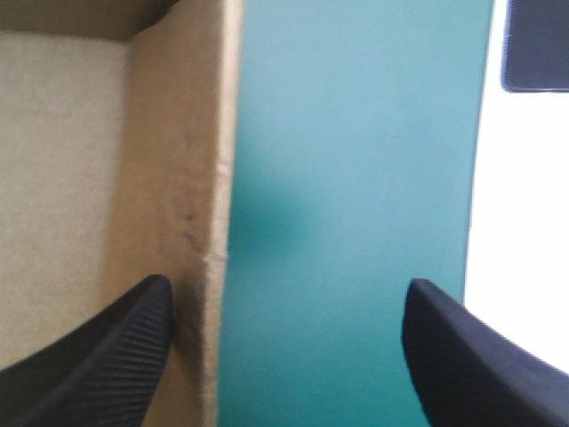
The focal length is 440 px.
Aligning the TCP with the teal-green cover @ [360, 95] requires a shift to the right.
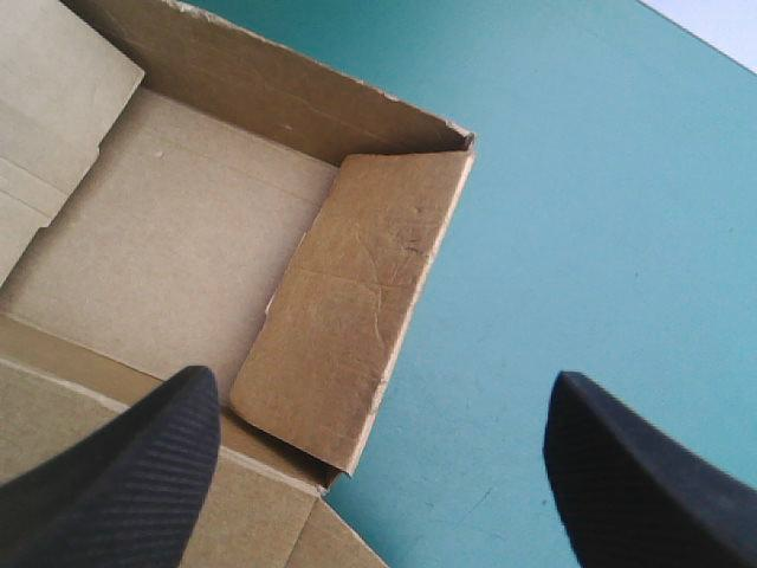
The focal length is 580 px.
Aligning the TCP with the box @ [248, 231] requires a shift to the left.
